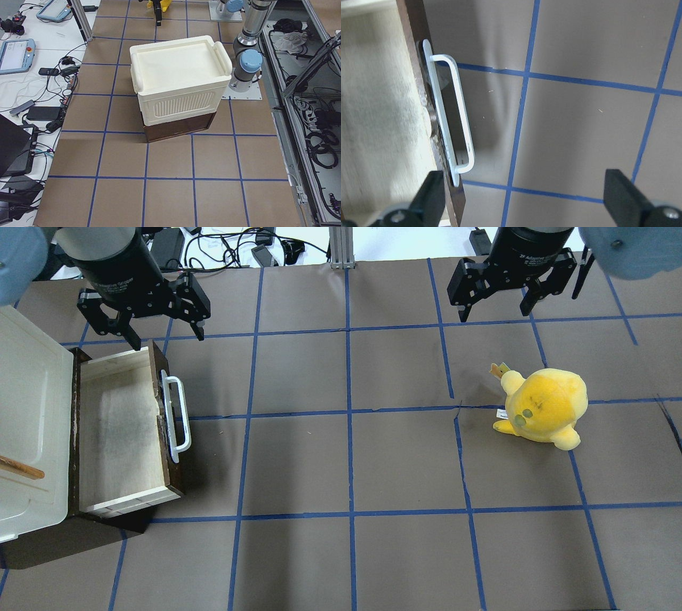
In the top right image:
Robot, how far forward along the gripper's pointing direction is the drawer near 376,117 from your fingertips, in inches? Round it. Leave out the unit. Answer: 9
Along the approach vector, what's the offset from the TCP to the handle near 464,120, in inches? Round it. Leave out the unit. Answer: 8
Which way is the handle near 464,120 from the gripper, left or right? Answer: left
So is the drawer near 376,117 left of the fingers, or right of them? Answer: left
